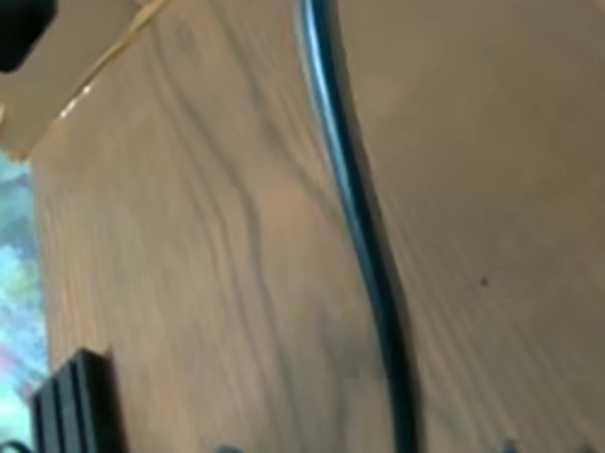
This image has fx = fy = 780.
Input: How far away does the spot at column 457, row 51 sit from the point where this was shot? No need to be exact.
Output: 46 centimetres
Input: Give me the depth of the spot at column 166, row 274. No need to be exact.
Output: 55 centimetres
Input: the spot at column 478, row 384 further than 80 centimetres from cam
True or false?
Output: False
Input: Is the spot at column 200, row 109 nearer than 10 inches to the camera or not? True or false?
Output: False
